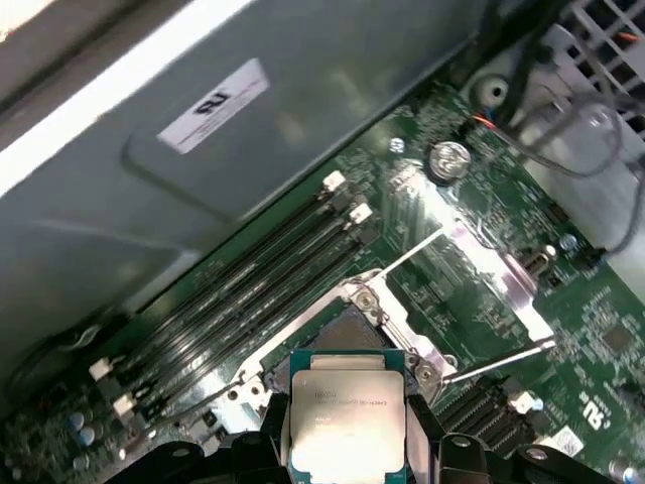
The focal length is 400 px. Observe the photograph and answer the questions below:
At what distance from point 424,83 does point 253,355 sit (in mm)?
166

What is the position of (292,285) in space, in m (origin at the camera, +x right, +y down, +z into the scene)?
(-0.015, 0.019, 0.203)

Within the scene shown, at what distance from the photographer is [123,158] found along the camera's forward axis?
0.093 m

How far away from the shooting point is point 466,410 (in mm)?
194

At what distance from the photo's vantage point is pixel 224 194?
157 mm

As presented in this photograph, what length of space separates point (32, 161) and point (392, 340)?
168 millimetres

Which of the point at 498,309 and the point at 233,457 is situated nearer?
the point at 233,457

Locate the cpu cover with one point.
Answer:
(484, 266)

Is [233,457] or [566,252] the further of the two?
[566,252]

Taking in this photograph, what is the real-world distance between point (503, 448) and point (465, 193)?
126 millimetres

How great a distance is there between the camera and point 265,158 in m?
0.156

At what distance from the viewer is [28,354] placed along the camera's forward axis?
0.524ft

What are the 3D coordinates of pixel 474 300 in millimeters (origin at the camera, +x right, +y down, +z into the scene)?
(77, 27, 202)

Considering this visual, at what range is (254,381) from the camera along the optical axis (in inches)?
7.73

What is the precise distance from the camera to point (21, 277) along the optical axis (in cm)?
10.9

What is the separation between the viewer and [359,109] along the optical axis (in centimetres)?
18.3

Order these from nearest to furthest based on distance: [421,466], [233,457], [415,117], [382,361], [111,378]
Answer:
[233,457] → [421,466] → [382,361] → [111,378] → [415,117]

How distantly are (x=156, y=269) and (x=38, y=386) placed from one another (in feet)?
0.293
